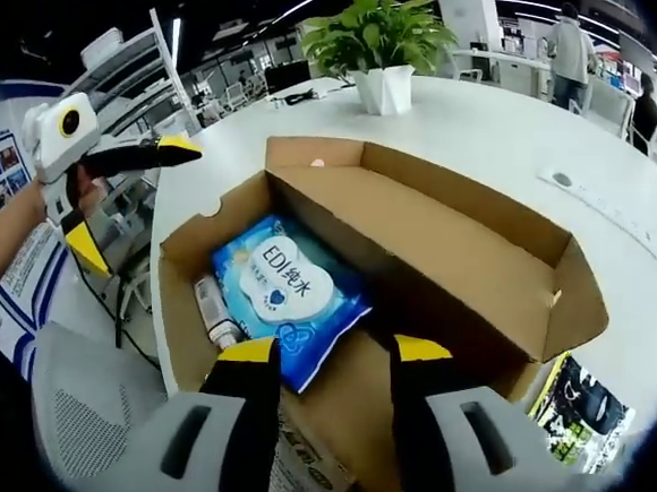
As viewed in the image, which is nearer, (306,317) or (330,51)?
(306,317)

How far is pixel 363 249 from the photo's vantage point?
16.1 cm

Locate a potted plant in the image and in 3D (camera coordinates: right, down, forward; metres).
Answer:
[378, 41], at (0.100, -0.415, 0.344)

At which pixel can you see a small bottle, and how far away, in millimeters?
[212, 312], 213 millimeters

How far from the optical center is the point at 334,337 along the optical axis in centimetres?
16.6

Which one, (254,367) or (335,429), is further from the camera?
(335,429)

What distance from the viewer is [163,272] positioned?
194mm

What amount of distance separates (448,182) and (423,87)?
0.700 metres

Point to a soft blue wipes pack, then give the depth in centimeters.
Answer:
(288,295), 20.6 centimeters

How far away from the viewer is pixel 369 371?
0.170 metres

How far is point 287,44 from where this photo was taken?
491.4 centimetres

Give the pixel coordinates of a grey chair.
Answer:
[84, 420]

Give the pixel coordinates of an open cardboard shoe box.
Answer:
[458, 250]

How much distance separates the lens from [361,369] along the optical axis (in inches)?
6.81

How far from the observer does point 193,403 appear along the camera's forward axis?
0.176 ft

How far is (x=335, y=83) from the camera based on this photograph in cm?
102.9

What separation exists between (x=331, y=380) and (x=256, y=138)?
2.308 ft

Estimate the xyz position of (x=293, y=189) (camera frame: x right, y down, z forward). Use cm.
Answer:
(-3.2, -5.2, 21.3)

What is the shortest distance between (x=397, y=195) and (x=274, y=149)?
0.486 ft

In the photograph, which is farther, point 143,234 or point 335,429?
point 143,234

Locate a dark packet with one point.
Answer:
(589, 397)

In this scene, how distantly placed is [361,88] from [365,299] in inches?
21.78

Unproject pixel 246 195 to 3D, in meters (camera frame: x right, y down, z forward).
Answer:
(-0.093, -0.057, 0.256)
